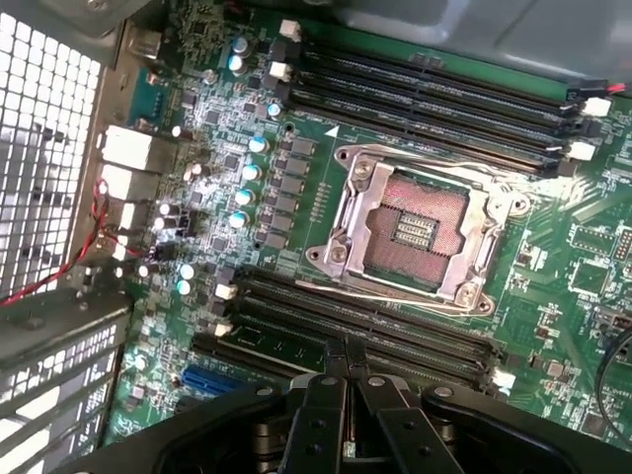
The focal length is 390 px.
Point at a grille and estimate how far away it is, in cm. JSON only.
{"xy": [49, 81], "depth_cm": 15.4}
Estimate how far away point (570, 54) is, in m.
0.167
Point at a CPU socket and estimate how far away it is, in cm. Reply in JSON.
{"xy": [416, 236], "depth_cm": 20.3}
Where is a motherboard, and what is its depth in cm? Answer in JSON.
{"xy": [439, 219], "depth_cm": 20.0}
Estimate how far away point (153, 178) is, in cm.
21.3
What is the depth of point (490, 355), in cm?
19.3
